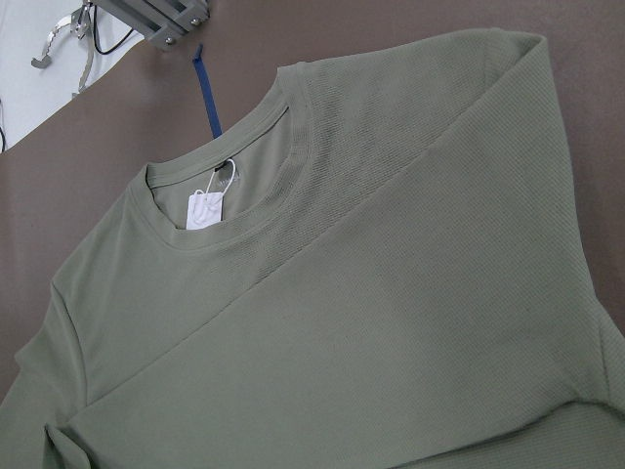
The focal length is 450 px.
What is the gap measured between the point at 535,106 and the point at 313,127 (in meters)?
0.161

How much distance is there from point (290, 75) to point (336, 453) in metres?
0.297

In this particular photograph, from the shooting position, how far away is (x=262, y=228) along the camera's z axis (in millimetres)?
375

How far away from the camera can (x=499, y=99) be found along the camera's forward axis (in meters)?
0.293

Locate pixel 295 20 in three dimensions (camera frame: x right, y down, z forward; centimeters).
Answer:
(-1.6, -18.3, 38.9)

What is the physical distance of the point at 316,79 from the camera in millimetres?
369

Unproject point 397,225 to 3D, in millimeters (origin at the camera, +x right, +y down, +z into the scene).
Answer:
(60, -6, 321)

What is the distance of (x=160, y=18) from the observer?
1.350 ft

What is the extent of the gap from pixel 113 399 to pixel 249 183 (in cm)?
24.4

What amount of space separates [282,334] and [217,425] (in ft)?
0.318

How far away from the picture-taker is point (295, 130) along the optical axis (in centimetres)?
37.2

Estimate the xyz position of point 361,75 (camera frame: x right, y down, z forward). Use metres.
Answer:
(0.037, -0.123, 0.352)

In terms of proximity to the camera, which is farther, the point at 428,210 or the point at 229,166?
the point at 229,166

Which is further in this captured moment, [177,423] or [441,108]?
[177,423]

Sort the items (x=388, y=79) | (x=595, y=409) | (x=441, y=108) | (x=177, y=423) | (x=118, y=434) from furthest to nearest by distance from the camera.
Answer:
(x=118, y=434), (x=177, y=423), (x=388, y=79), (x=441, y=108), (x=595, y=409)

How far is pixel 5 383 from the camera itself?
51.5 centimetres

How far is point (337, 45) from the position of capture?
1.202 ft

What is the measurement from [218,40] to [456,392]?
0.363m

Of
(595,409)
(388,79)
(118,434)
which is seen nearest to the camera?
(595,409)

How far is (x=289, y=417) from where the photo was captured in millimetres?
341

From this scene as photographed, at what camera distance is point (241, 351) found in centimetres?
36.8

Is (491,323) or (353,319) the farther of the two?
(353,319)

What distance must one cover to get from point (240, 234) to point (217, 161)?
73mm
